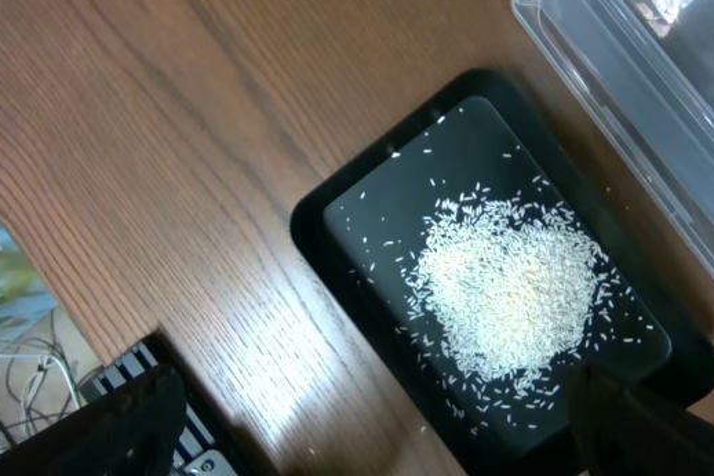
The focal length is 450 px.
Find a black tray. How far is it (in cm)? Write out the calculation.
Location: (473, 138)
Edges: (396, 377), (610, 214)
Size in pixels = sqrt((610 - 396)**2 + (377 - 214)**2) = 269 px
Actual size ~ 20.4 cm
Distance from the camera = focal length * actual size / size in pixels = 450 * 20.4 / 269 = 34.1 cm
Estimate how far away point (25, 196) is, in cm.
39.5
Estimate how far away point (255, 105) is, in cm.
36.3
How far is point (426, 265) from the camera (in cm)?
35.2
